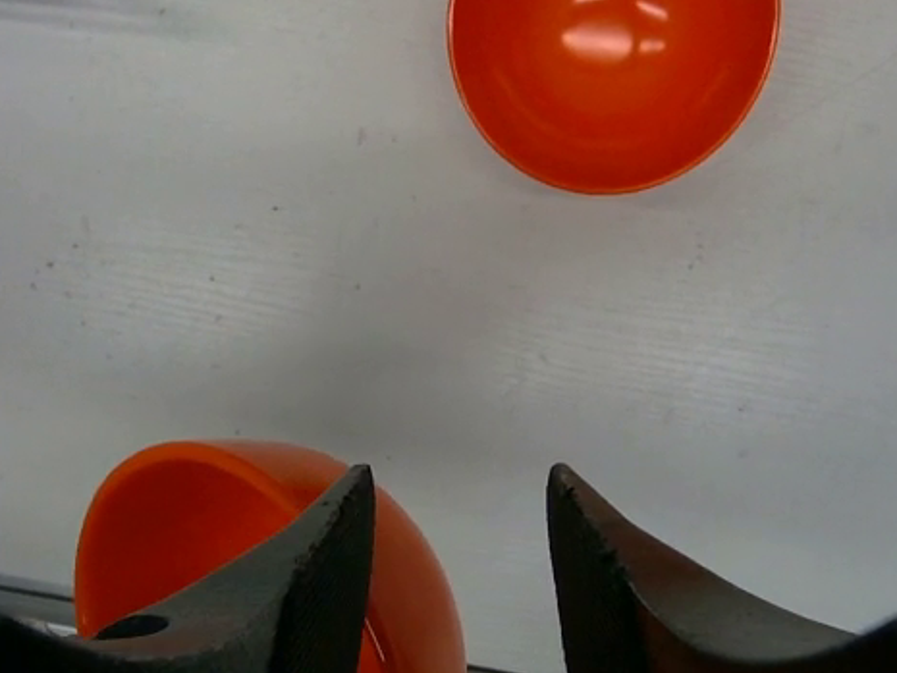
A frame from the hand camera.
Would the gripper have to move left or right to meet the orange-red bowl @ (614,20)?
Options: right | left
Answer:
right
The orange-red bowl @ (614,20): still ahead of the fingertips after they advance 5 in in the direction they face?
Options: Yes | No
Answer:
Yes
